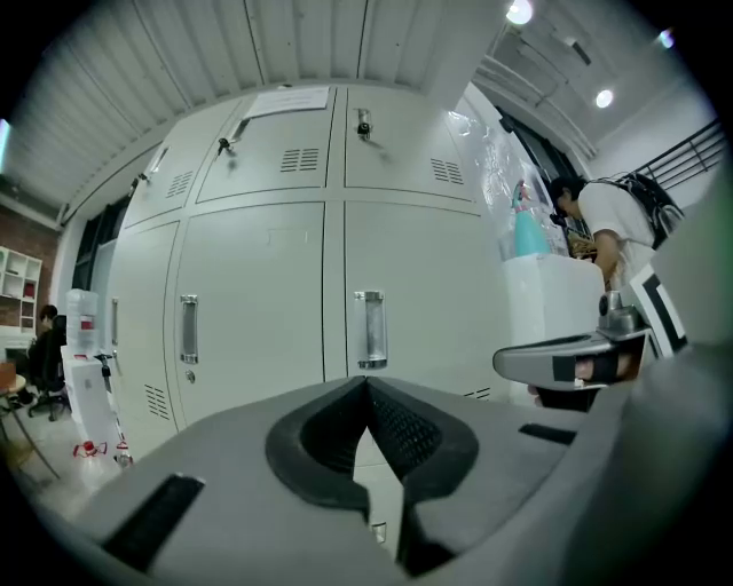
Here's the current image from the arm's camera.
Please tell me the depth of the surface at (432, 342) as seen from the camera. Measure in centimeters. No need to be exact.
24
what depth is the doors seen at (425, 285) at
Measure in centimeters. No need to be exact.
25
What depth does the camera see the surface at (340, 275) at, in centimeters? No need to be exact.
24
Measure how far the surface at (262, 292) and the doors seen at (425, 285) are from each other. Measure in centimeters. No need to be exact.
23
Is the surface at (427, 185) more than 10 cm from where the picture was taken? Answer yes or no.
yes
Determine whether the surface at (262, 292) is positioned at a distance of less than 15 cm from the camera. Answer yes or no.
no
